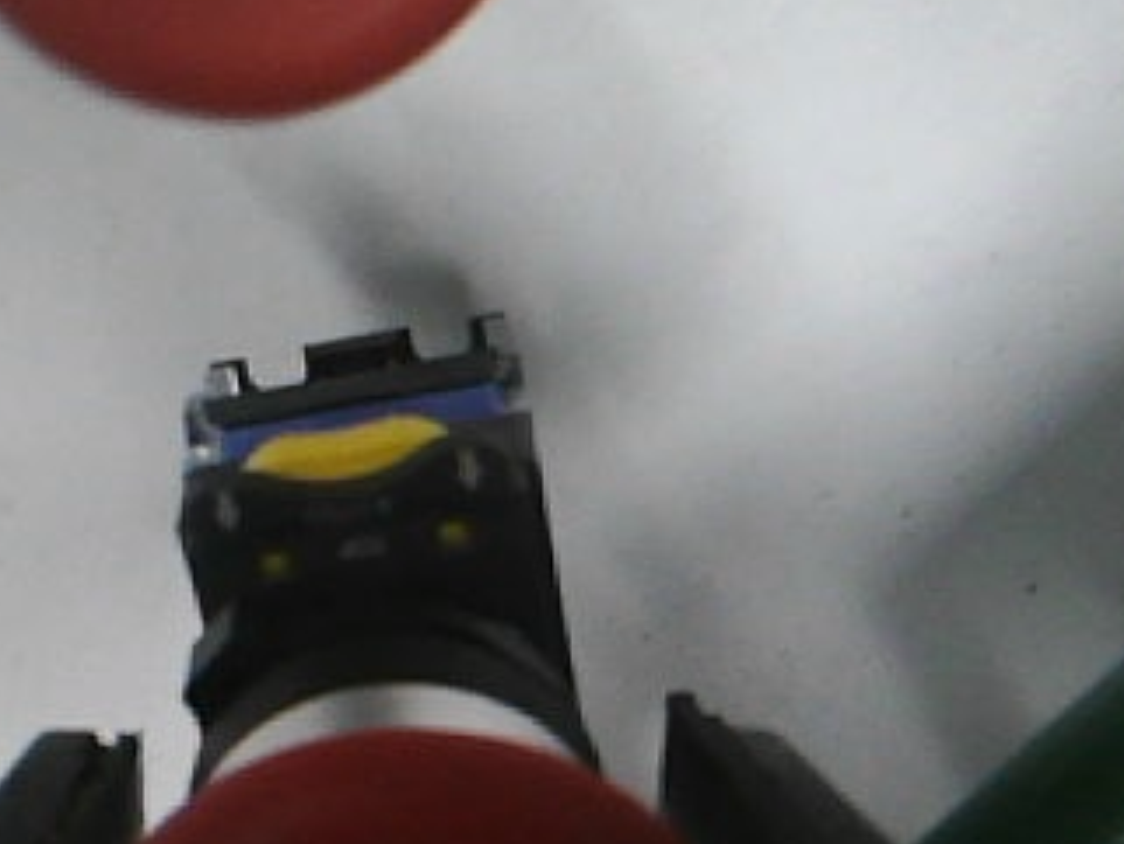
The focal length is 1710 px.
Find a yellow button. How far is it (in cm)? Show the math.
Pixel: (348, 453)
Opposite edges: (246, 469), (443, 435)
Apparent size = √((443 − 246)² + (469 − 435)²) = 200 px
Physical size ≈ 1.5 cm
Depth = focal length × physical size / apparent size = 1710 × 1.5 / 200 = 12.8 cm
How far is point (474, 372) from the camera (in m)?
0.14
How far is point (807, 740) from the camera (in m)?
0.21
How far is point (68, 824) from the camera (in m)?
0.11
